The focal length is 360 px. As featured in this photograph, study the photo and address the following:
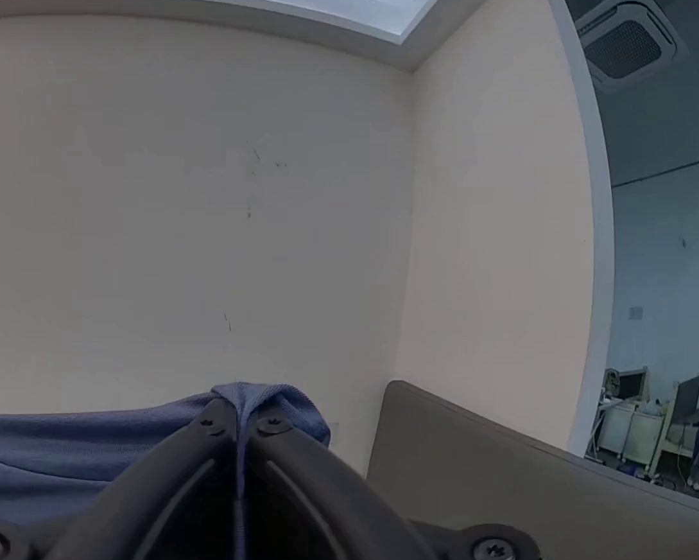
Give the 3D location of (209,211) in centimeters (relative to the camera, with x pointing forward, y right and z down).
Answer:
(120.8, -49.2, -24.3)

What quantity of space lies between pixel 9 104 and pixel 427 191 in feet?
5.792

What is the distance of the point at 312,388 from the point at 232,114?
1.092m

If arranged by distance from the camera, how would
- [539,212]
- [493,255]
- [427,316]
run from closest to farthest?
[539,212] → [493,255] → [427,316]

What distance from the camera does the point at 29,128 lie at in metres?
0.925

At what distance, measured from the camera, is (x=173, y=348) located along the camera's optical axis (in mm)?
1152

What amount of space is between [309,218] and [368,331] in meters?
0.493

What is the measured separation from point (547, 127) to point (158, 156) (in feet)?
4.182

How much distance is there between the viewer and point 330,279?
4.512 feet

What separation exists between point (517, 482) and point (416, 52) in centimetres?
160.3

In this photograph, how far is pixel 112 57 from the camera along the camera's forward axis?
1.053 m

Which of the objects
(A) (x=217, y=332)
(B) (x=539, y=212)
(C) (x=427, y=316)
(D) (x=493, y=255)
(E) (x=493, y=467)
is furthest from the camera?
(C) (x=427, y=316)

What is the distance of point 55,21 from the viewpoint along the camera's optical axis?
934 millimetres

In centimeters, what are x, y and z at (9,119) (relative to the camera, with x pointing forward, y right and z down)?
(88.4, -129.7, -63.6)

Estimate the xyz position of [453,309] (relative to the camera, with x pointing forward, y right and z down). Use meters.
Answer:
(1.209, 0.351, 0.099)

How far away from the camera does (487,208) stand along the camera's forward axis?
1.107 m

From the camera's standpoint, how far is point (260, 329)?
1.273 m

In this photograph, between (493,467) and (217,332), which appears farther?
(217,332)

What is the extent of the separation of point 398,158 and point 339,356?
2.781 feet

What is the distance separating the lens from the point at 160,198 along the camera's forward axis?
1.139 meters

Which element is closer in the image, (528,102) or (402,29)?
(528,102)

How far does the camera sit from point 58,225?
988 mm

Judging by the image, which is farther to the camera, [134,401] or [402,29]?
[402,29]
